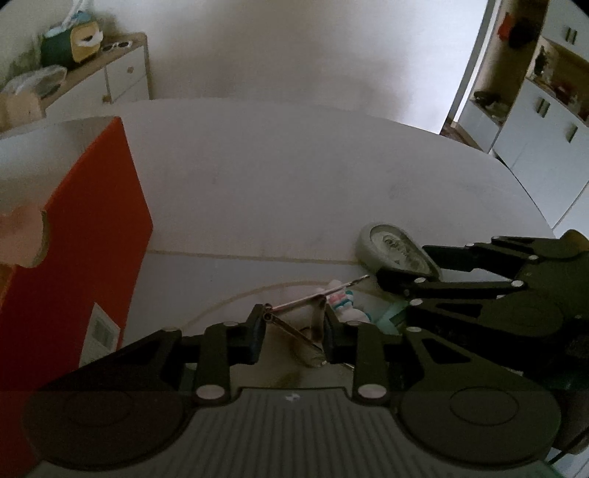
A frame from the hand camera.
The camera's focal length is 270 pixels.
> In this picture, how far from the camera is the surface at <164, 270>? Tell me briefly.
The estimated depth of the surface at <164, 270> from the camera is 7.6 in.
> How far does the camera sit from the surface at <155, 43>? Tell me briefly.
The surface at <155, 43> lies at roughly 28.6 in from the camera.
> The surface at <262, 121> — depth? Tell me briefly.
The distance from the camera to the surface at <262, 121> is 13.7 in.
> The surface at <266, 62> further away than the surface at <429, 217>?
Yes.
